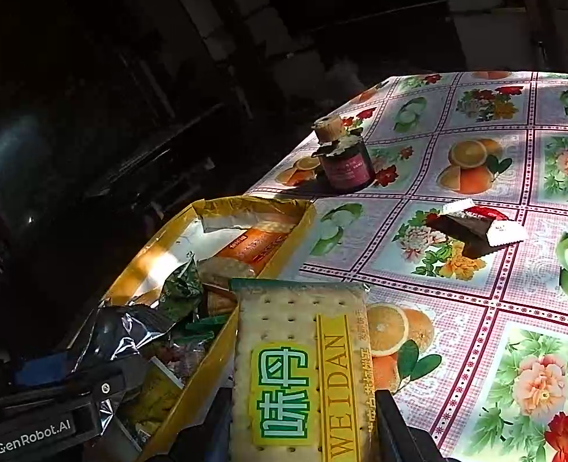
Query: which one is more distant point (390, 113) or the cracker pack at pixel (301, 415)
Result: point (390, 113)
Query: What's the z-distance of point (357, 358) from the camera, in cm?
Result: about 11.4 cm
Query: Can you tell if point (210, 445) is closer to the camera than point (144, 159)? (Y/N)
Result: Y
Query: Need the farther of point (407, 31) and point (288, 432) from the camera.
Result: point (407, 31)
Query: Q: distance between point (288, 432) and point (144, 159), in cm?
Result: about 180.1 cm
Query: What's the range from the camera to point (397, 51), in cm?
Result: about 219.7 cm
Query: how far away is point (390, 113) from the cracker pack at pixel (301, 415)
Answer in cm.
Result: about 51.5 cm
